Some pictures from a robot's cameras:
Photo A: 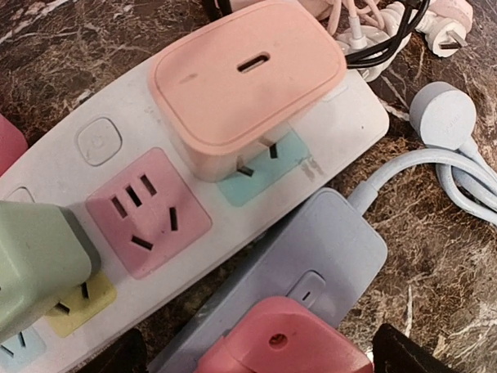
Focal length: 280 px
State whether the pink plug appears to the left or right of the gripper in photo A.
left
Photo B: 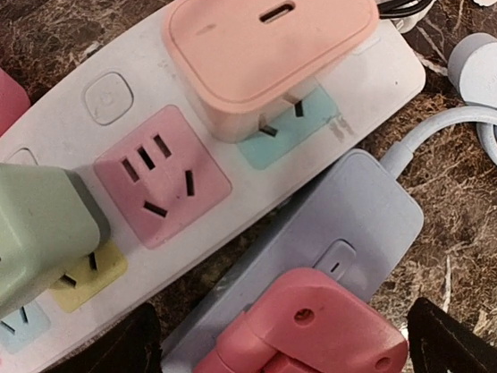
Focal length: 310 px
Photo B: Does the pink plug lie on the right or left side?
left
